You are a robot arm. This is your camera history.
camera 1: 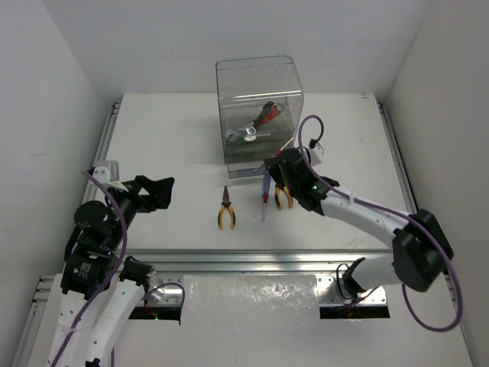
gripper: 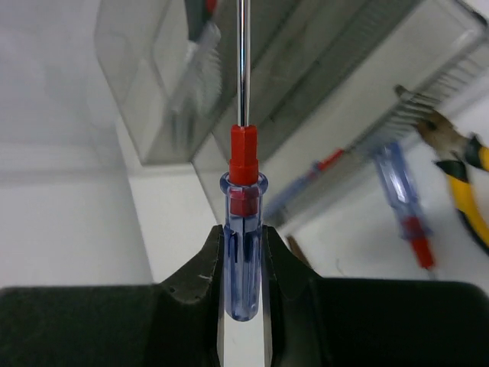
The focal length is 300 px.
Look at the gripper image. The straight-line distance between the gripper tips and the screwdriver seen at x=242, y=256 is 0.6 inches.
